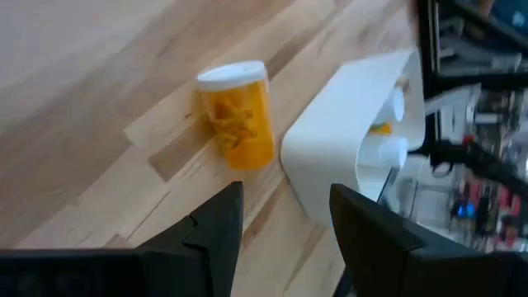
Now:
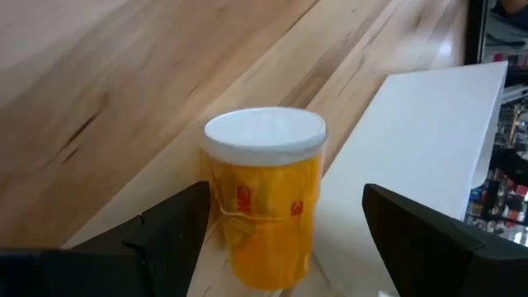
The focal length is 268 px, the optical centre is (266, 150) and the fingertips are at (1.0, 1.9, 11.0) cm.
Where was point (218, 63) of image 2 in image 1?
[220, 36]
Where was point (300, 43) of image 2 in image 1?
[272, 31]
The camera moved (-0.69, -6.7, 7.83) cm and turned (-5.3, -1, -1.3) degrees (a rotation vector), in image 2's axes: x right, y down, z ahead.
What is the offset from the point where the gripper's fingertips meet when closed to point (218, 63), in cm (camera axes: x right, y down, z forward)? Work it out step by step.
Same point in image 1: (220, 36)
Lens distortion: small
Without the rotation = (220, 36) rotated by (5.3, 1, 1.3) degrees = (226, 5)
Shift in y = 5 − 63 = -58 px
Pixels from centre = 5 − 150 = -145 px
Depth = (focal length × move down − pixels from centre × move ahead) / shift = (268 × (-6.7) − (-145) × 7.83) / (-58) = (-1795.6 − (-1135.35)) / (-58) = -660.25 / (-58) = 11.4 cm
Right of the camera = (x − centre x) × depth / focal length = (218 − 266) × 11.4 / 268 = -2.0 cm
Down from the camera = (y − centre y) × depth / focal length = (63 − 150) × 11.4 / 268 = -3.7 cm
Offset = (right, down, depth) − fingertips = (-2.0, -3.7, 11.4) − (1.0, 1.9, 11.0) = (-3.0, -5.6, 0.4) cm
Between the fingers? no
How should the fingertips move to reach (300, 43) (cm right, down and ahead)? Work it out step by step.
Same point in image 1: (272, 31)
Lens distortion: small
Without the rotation = (272, 31) rotated by (5.3, 1, 1.3) degrees = (280, 0)
Shift in y = 0 − 43 = -43 px
Pixels from centre = 0 − 150 = -150 px
Depth = (focal length × move down − pixels from centre × move ahead) / shift = (268 × (-6.7) − (-150) × 7.83) / (-43) = (-1795.6 − (-1174.5)) / (-43) = -621.1 / (-43) = 14.4 cm
Right of the camera = (x − centre x) × depth / focal length = (300 − 266) × 14.4 / 268 = 1.8 cm
Down from the camera = (y − centre y) × depth / focal length = (43 − 150) × 14.4 / 268 = -5.7 cm
Offset = (right, down, depth) − fingertips = (1.8, -5.7, 14.4) − (1.0, 1.9, 11.0) = (0.8, -7.6, 3.4) cm
Between the fingers? no
